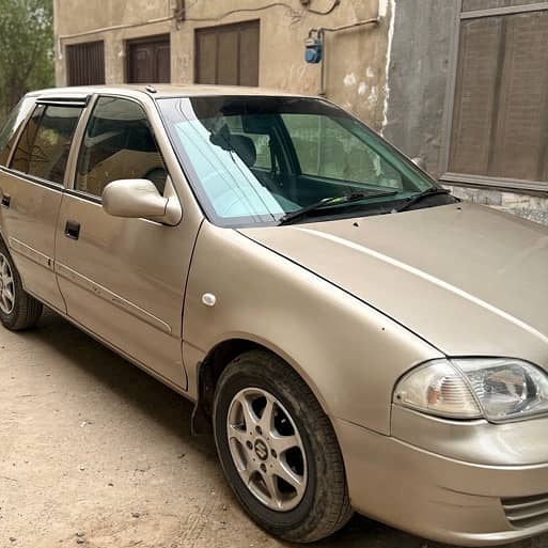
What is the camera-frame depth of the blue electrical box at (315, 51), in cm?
768.0
